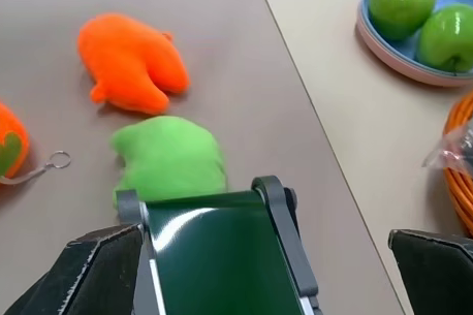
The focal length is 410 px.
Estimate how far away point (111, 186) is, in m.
0.33
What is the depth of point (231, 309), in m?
0.24
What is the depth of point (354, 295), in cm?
32.2
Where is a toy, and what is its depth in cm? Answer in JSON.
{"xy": [133, 62], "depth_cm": 35.7}
